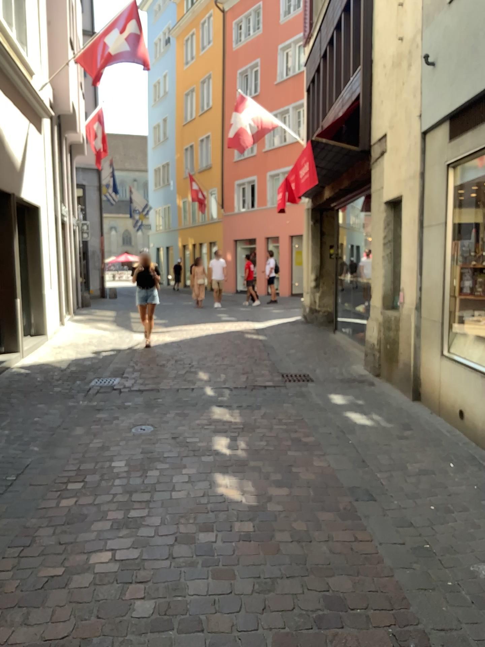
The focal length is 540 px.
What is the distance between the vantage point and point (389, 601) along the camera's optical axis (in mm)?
2258

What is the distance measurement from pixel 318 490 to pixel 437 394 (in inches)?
78.3

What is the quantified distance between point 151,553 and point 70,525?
0.57 metres

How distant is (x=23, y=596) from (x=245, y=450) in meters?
2.01

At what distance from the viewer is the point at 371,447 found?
4137mm

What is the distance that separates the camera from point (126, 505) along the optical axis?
3.12 m

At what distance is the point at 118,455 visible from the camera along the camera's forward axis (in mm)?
3961

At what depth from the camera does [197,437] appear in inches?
171

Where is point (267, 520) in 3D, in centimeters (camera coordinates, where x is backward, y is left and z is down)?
(-293, -13, 107)

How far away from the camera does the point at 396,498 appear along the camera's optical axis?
327 cm

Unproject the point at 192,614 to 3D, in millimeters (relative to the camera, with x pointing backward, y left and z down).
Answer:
(-2146, 203, 1152)

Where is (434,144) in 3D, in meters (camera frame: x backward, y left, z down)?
(-4.77, -1.67, -1.55)

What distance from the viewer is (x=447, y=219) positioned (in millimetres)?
4609

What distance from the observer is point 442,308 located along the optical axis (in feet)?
15.6

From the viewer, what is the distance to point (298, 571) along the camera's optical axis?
2455 mm

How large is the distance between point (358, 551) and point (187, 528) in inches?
34.5

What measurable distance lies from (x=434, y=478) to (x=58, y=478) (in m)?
2.45
